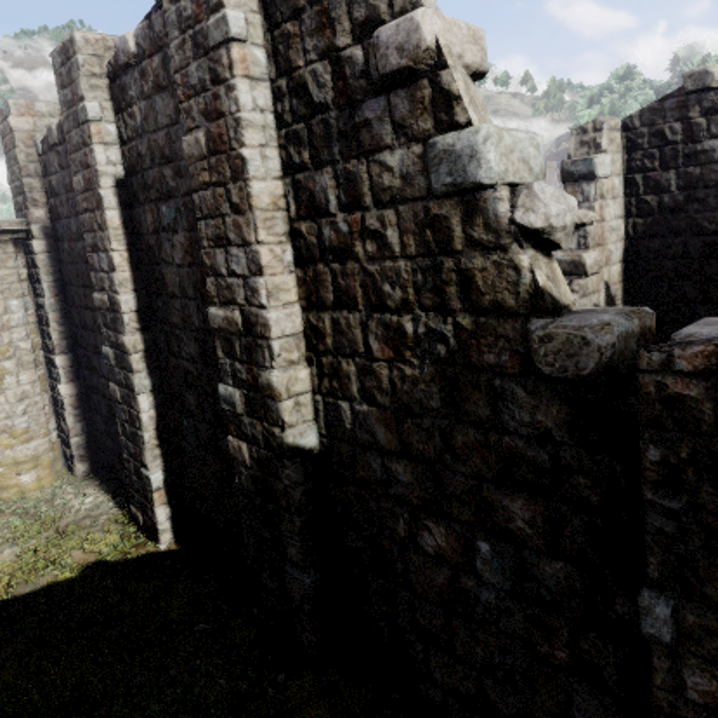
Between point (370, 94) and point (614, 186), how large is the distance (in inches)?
359

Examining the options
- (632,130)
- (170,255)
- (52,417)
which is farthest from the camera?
(52,417)

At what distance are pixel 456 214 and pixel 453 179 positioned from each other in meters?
0.27

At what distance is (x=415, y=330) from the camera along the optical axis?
4.87 m

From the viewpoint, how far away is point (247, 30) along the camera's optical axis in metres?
5.35

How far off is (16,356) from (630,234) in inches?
555

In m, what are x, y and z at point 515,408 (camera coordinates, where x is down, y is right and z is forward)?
(0.37, 1.22, 4.29)

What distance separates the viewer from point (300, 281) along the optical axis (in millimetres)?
5949

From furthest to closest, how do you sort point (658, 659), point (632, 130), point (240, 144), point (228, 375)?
point (632, 130) > point (228, 375) > point (240, 144) > point (658, 659)

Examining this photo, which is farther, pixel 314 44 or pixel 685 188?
pixel 685 188

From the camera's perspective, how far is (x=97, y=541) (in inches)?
416

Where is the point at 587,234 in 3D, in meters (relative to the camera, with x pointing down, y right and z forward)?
(-2.58, 4.72, 11.14)

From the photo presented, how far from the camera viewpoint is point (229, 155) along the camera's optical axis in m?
5.70

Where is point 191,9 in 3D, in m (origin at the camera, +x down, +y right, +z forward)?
(-3.69, -1.76, 5.62)

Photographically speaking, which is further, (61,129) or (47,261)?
(47,261)

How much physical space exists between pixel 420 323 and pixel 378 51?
7.50ft

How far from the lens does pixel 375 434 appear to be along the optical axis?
561cm

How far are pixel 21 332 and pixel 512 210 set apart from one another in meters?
12.4

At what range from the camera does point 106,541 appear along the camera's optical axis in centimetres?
1031

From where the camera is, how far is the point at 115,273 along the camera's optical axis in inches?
350

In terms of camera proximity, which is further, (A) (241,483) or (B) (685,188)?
(B) (685,188)

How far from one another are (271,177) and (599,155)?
825 centimetres

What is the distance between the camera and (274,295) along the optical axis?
583 cm
